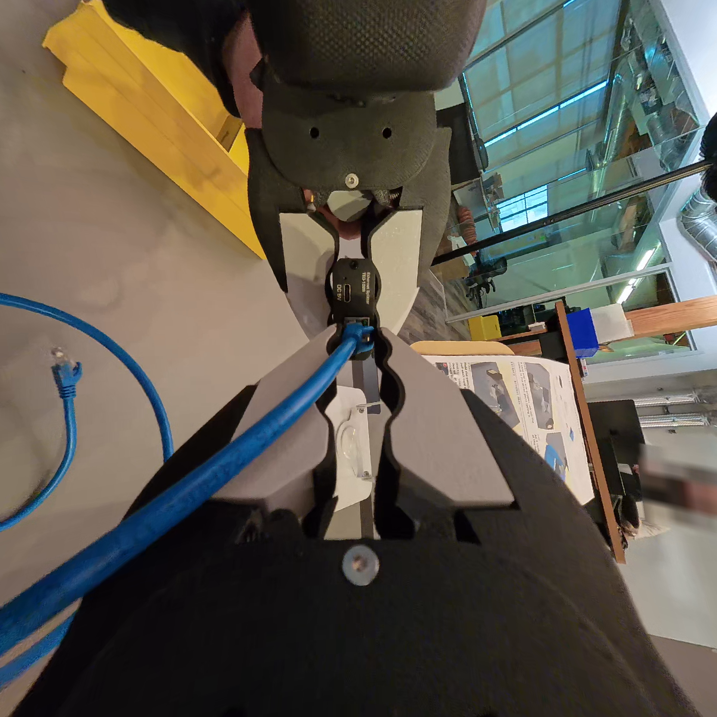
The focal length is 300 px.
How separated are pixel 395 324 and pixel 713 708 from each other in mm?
7838

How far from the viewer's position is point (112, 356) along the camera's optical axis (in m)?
0.297

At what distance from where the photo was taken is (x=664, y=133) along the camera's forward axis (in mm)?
3456

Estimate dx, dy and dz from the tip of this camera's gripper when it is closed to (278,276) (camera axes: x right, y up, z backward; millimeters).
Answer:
(-43, 29, -8)

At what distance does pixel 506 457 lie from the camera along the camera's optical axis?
73mm

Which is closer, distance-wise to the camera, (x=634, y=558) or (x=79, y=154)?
(x=79, y=154)

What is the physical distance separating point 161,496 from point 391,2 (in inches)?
3.94

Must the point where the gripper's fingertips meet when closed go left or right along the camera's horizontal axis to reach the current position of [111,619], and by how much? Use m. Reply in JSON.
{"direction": "left", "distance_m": 0.039}

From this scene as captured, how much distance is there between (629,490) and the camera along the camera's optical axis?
58.52 inches

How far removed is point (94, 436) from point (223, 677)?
0.325 meters

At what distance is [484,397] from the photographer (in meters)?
0.530

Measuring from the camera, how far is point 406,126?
0.127 metres

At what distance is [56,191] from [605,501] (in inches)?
75.07

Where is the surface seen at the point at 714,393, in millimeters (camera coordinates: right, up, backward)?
(3540, -350, -2987)

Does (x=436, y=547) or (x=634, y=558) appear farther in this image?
(x=634, y=558)

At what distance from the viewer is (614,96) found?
448.6 centimetres

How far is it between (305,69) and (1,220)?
34.9 cm

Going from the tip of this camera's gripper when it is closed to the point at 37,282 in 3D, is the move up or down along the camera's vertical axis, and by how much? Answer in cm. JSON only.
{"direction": "up", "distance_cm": 5.1}

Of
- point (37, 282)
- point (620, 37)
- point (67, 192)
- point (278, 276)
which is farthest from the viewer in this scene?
point (620, 37)

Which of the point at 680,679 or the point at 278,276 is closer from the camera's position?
the point at 278,276

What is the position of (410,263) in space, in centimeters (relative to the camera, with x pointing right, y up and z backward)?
(2.8, 5.1, -16.2)

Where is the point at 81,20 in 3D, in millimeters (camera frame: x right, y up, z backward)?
(-236, 287, -256)

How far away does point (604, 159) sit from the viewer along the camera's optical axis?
193.21 inches

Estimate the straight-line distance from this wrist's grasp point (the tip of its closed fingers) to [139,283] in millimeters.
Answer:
306

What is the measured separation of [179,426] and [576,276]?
5.701 metres

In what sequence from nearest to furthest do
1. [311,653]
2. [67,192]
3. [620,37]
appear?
[311,653]
[67,192]
[620,37]

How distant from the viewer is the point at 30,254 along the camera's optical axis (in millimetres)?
259
